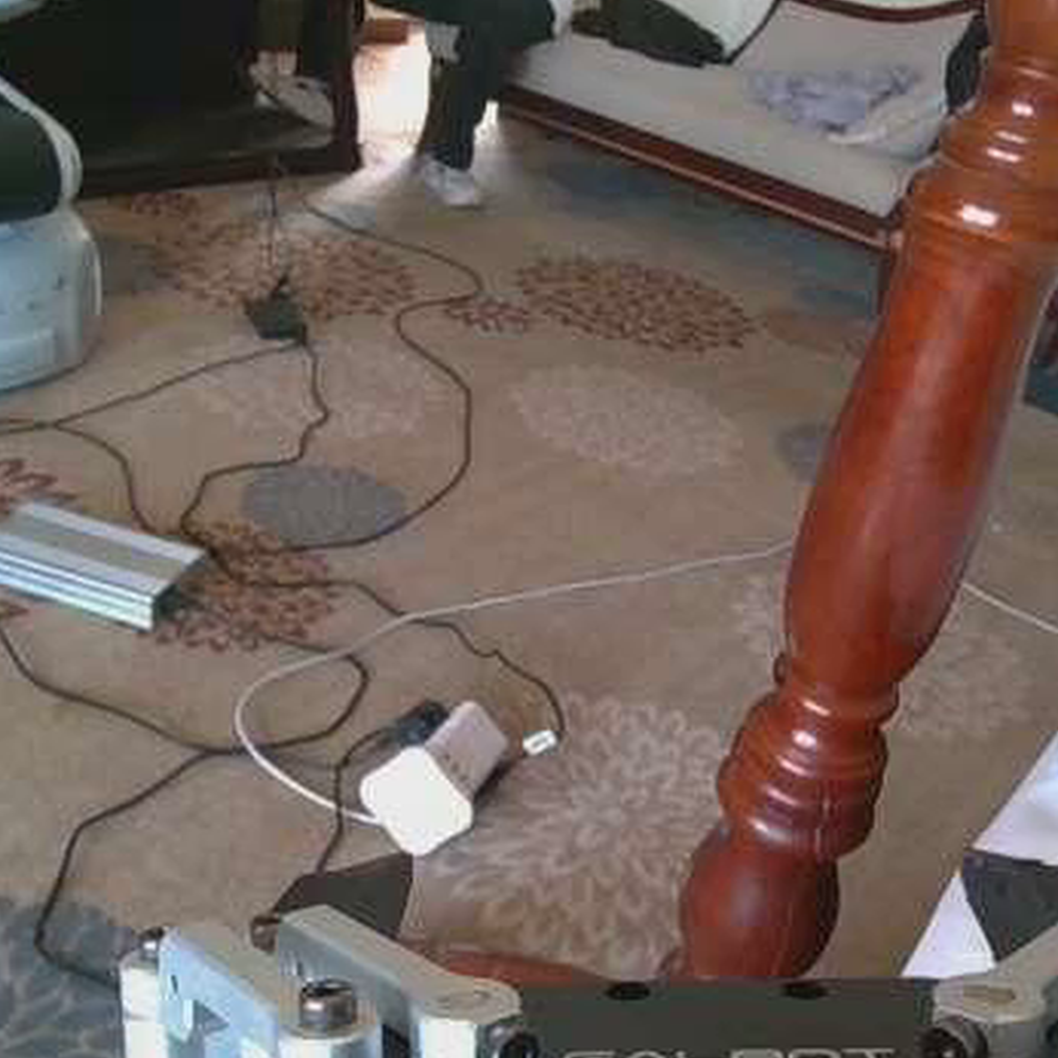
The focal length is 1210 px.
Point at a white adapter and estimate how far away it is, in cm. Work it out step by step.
Pixel: (432, 778)
Edges: (417, 748), (469, 816)
Apparent size = √((469 - 417)² + (816 - 748)²) = 86 px
True size ≈ 8.9 cm
Depth = focal length × true size / apparent size = 1210 × 8.9 / 86 = 125.2 cm
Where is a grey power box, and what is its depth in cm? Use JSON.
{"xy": [87, 564], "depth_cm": 150.3}
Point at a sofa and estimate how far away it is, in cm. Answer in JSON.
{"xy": [713, 108], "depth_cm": 309.7}
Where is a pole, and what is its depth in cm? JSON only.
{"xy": [928, 435], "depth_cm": 62.7}
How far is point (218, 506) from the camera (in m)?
1.77
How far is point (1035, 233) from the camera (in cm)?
57.2
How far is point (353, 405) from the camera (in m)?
2.13
